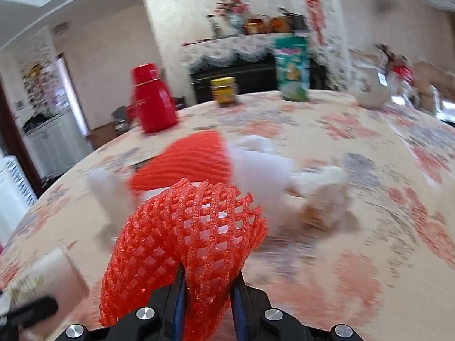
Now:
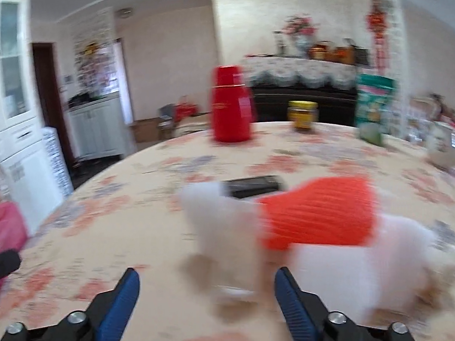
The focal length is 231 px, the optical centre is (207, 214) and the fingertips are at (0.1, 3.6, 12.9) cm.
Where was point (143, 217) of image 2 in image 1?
[79, 208]
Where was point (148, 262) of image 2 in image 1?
[77, 238]
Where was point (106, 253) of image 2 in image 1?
[52, 241]
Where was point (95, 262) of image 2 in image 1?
[45, 249]
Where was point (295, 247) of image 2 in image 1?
[143, 194]
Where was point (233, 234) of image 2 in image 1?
[114, 198]
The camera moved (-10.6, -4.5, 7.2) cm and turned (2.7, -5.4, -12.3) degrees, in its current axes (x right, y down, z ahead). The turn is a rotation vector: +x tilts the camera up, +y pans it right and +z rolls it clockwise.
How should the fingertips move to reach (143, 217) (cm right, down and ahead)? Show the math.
Same point in image 1: (79, 208)
Lens distortion: too large to triangulate
Depth ≈ 35.5 cm
Right of the camera ≈ -10.0 cm
Down from the camera ≈ 0.4 cm
Offset = (right, down, depth) − fingertips = (-10.0, 0.4, 35.5) − (0.1, 3.6, 12.9) = (-10.1, -3.2, 22.6) cm
Between the fingers? no
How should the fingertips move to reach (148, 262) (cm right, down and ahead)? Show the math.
Same point in image 1: (77, 238)
Lens distortion: too large to triangulate
Depth ≈ 26.6 cm
Right of the camera ≈ -7.0 cm
Down from the camera ≈ 5.8 cm
Offset = (right, down, depth) − fingertips = (-7.0, 5.8, 26.6) − (0.1, 3.6, 12.9) = (-7.1, 2.2, 13.7) cm
Between the fingers? no
